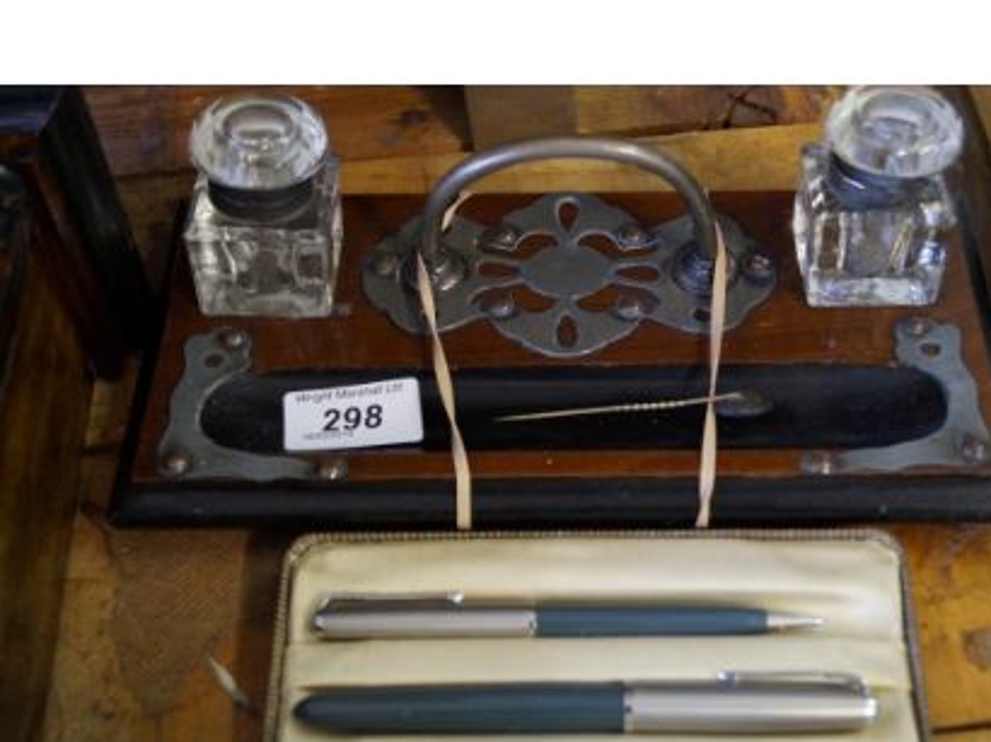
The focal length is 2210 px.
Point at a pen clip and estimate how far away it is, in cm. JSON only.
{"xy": [794, 680], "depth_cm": 52.6}
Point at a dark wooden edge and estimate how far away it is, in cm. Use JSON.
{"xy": [576, 506], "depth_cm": 55.5}
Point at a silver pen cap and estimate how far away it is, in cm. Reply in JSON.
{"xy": [750, 704], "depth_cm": 51.9}
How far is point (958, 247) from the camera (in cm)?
60.9
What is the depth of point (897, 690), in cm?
53.0
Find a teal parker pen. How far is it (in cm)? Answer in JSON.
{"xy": [600, 706], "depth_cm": 51.8}
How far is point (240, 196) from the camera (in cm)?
57.1
